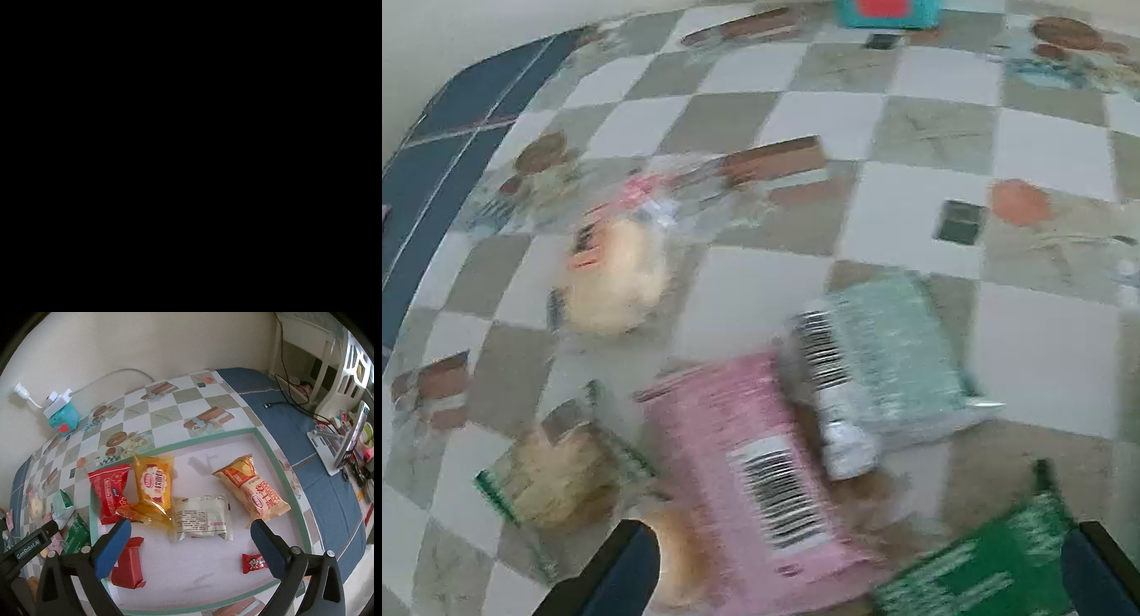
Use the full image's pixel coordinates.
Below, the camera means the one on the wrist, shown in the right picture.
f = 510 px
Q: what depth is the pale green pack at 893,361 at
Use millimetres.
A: 178 mm
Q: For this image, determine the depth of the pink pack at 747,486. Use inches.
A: 6.4 in
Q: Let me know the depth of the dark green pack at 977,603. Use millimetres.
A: 131 mm
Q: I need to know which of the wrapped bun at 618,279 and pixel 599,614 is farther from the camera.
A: the wrapped bun at 618,279
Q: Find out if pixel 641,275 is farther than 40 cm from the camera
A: no
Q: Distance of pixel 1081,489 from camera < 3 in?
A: no
